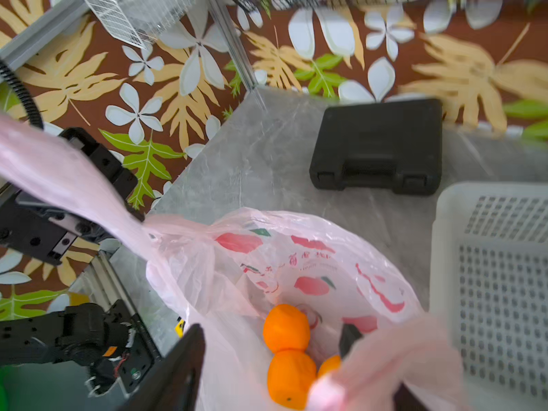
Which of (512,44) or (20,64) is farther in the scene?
(20,64)

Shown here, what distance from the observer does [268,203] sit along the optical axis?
563mm

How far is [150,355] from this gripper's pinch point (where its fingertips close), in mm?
526

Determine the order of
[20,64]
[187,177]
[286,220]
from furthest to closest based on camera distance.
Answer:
1. [187,177]
2. [20,64]
3. [286,220]

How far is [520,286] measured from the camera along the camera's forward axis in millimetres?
331

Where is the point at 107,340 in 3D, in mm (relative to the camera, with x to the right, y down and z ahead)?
(-336, 252, 457)

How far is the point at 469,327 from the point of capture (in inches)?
13.05

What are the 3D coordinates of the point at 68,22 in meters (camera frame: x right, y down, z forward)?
(-0.414, -0.343, 0.454)

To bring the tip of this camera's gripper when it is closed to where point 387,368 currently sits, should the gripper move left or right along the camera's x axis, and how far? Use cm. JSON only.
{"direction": "right", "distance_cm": 3.6}

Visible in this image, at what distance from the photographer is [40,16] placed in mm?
438

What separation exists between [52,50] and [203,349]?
0.67m

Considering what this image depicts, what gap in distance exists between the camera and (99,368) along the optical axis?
18.92 inches

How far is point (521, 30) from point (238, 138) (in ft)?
1.99

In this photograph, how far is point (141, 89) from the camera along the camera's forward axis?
2.028 feet

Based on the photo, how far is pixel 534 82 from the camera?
379mm

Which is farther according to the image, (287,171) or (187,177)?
(187,177)

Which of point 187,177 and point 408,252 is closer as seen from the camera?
point 408,252

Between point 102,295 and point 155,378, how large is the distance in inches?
28.47

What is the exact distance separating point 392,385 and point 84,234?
0.23 metres

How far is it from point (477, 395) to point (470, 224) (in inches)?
8.34

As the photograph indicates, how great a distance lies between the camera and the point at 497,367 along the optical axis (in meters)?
0.30

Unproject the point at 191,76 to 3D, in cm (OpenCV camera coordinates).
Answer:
(-25.3, -37.1, 70.5)

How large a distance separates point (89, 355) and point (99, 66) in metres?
0.58

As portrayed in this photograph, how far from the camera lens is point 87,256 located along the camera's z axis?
680 millimetres

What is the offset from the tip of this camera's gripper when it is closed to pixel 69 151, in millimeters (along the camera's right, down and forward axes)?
(-106, -77, 23)

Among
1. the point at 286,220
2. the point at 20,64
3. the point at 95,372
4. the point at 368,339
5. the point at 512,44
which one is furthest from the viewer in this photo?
the point at 95,372

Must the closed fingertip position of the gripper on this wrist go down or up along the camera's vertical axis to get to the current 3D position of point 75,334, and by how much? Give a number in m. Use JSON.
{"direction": "down", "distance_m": 0.163}
